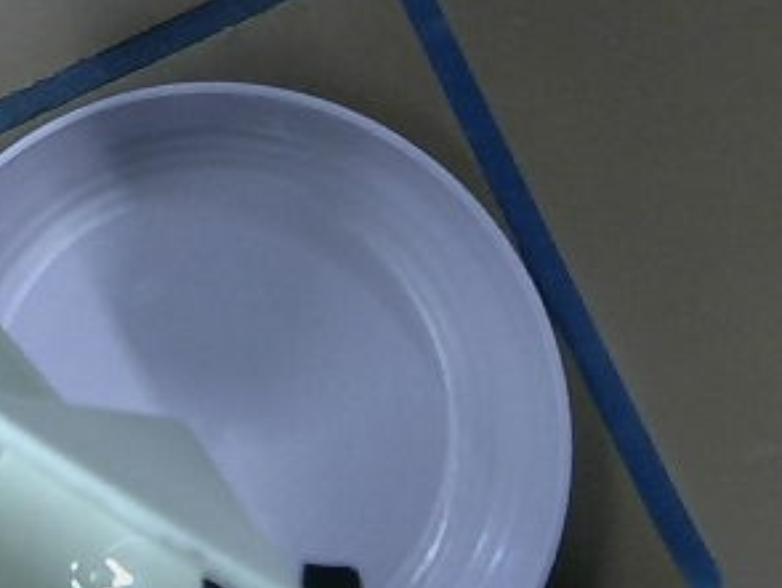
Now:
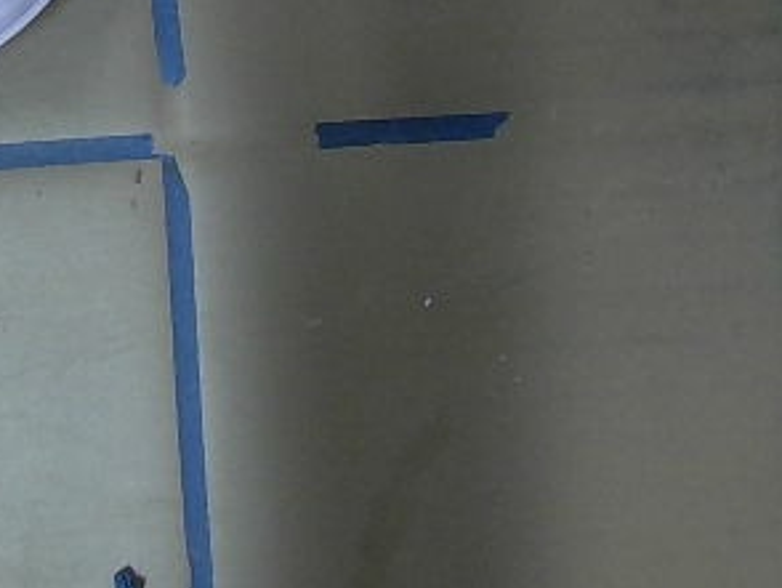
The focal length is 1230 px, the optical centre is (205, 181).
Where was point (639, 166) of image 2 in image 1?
out of view
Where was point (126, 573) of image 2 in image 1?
out of view
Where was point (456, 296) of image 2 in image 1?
out of view
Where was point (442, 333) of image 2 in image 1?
out of view
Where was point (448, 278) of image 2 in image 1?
out of view
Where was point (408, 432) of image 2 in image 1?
out of view
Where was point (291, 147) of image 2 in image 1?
out of view
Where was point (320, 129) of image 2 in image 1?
out of view
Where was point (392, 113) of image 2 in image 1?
out of view
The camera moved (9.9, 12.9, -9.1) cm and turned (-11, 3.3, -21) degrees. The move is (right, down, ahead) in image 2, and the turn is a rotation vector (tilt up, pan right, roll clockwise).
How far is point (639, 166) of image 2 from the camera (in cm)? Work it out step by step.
In image 1: out of view, so can't triangulate
Estimated depth ≈ 47.8 cm
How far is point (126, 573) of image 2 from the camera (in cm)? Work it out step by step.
In image 1: out of view, so can't triangulate
Estimated depth ≈ 50.3 cm
